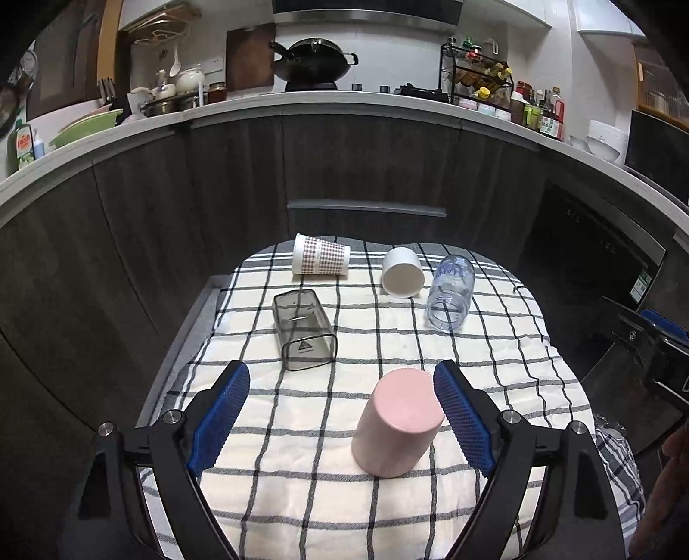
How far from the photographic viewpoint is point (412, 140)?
750 mm

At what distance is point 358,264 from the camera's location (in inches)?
19.77

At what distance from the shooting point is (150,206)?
630mm

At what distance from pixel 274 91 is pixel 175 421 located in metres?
1.503

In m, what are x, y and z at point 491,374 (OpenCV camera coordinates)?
(0.207, 0.114, 0.309)

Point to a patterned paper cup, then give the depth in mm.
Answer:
(321, 253), 433 mm

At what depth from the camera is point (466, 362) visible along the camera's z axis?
1.083 ft

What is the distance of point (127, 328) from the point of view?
0.561 metres

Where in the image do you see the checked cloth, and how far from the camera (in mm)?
(300, 495), 196 mm

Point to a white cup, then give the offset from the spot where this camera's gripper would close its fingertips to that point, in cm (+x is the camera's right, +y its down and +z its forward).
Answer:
(403, 272), offset (9.6, -6.6, 27.0)

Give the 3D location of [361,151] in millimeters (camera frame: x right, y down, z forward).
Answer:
(65, -465, 785)

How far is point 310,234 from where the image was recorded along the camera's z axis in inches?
38.82

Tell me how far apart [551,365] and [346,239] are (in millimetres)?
480

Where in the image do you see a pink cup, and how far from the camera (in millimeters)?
[398, 421], 162 millimeters

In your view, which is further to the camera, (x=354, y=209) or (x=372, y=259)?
(x=354, y=209)

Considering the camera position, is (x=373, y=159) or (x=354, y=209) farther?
(x=354, y=209)

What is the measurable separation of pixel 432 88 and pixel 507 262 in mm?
973

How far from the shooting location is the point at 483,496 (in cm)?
4.3

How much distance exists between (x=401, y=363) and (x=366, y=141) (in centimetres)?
72.6

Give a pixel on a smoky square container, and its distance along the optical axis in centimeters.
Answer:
(304, 329), 29.9 centimeters

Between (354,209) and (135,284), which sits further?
(354,209)

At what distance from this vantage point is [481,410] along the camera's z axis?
0.238 feet

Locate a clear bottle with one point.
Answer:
(450, 292)
